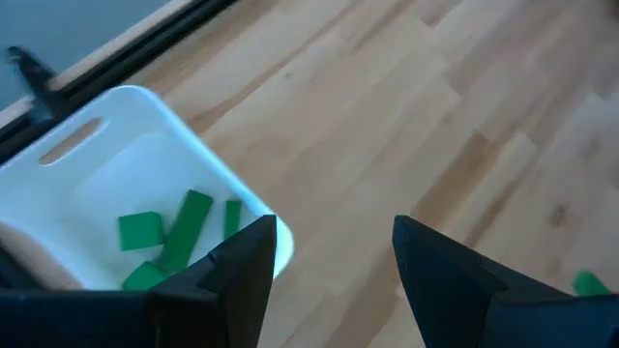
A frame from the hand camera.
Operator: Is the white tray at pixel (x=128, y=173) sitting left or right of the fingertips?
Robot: left
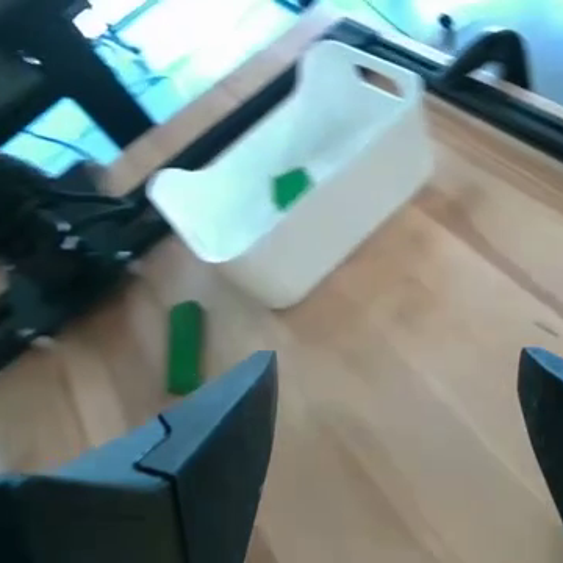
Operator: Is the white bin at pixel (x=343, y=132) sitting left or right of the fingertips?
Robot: left
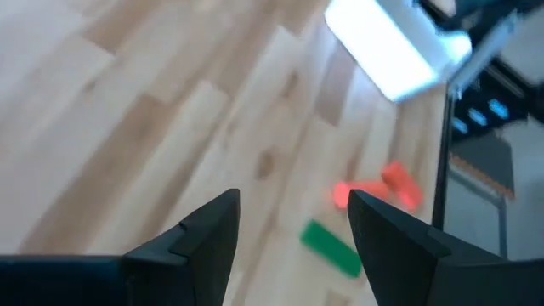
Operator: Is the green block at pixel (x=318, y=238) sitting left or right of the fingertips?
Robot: right
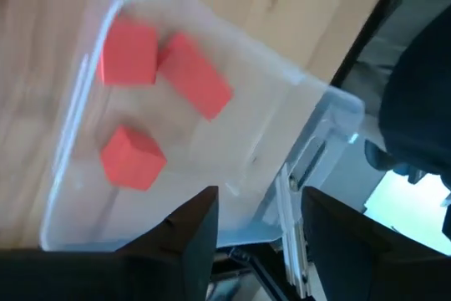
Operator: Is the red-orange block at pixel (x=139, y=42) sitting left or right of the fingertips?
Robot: left
